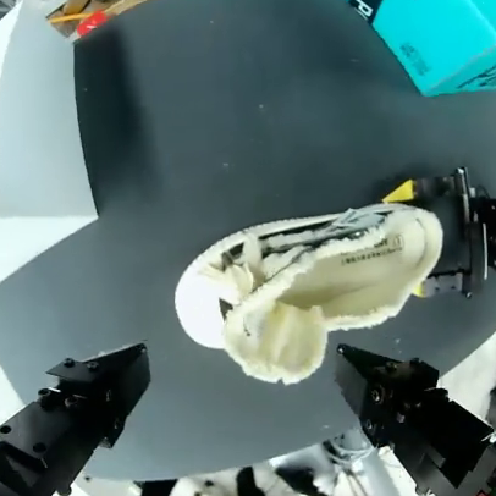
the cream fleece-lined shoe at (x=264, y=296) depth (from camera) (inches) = 6.7
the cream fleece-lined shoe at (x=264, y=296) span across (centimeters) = 10.8
